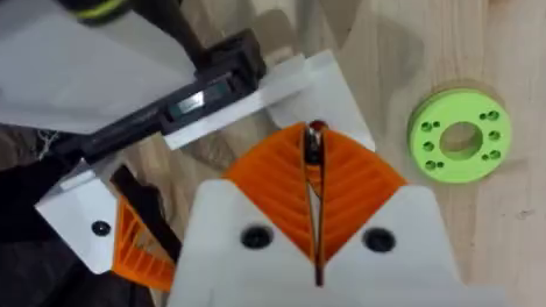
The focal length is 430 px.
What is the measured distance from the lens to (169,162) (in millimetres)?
427

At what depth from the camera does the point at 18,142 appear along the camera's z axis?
1.333 m

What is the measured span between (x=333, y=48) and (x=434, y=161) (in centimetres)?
13.7

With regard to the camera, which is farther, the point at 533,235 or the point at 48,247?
the point at 48,247

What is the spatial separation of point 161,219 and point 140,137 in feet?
0.210

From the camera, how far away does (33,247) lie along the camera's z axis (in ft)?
6.433

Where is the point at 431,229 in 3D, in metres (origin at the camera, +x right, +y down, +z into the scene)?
(0.044, 0.021, 0.116)

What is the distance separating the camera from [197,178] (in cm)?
43.3

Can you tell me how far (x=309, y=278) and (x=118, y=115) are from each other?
12.2cm

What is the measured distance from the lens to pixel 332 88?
19.8cm

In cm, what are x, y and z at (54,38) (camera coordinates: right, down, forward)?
(-5.6, -3.0, 11.3)

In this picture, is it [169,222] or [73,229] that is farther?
[169,222]

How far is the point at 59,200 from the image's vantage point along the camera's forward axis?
230 millimetres

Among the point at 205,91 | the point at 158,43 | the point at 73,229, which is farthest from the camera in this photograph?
the point at 73,229

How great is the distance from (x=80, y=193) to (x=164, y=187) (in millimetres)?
213

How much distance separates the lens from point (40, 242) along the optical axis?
6.302ft

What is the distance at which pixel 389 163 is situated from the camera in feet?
1.326

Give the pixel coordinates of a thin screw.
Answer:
(313, 136)
